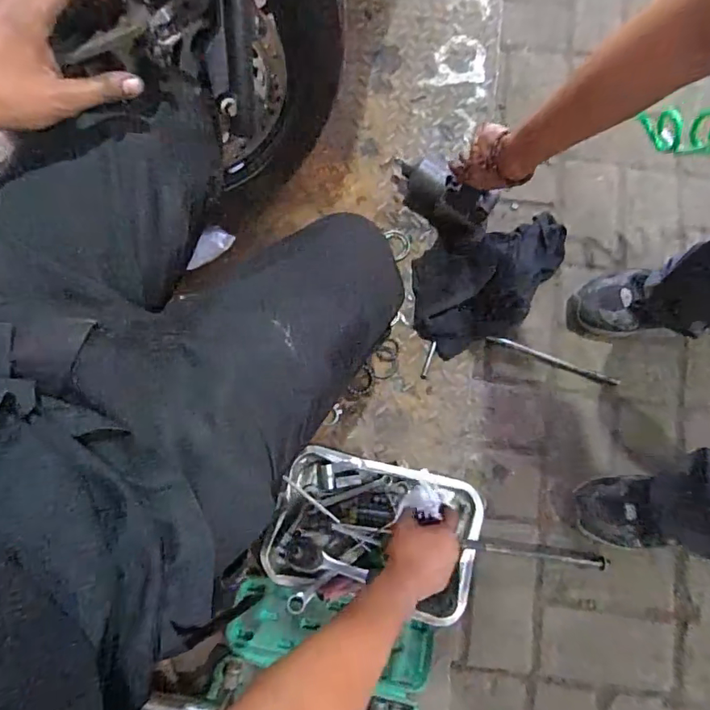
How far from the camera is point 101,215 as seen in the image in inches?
18.11

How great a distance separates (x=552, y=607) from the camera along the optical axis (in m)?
0.729

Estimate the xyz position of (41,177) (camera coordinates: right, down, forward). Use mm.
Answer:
(-282, -160, 437)

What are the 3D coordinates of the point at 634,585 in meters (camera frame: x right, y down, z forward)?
(0.408, 0.336, 0.708)

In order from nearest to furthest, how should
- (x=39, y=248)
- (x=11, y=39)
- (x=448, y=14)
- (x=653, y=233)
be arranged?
(x=11, y=39), (x=39, y=248), (x=653, y=233), (x=448, y=14)

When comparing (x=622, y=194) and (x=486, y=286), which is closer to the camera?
(x=486, y=286)

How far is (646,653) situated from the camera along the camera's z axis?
2.311 feet

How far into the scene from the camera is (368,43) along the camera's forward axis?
91.5cm

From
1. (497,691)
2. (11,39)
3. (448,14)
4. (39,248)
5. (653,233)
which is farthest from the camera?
(448,14)

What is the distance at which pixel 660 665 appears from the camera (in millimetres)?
705

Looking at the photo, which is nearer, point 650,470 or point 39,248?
point 39,248

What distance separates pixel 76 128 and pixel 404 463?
59.5 cm

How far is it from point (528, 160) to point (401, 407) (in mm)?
407

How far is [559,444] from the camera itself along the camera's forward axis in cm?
77.5

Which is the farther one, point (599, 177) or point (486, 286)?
point (599, 177)

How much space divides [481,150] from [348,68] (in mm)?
383

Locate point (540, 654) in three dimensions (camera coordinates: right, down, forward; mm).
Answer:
(271, 439, 711)

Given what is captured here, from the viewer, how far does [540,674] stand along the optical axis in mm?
704

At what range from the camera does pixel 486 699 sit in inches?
27.75

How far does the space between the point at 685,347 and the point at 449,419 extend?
408mm

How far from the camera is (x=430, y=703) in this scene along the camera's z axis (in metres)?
0.711

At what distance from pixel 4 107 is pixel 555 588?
0.870 m

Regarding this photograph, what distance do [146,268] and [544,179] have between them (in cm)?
73.8
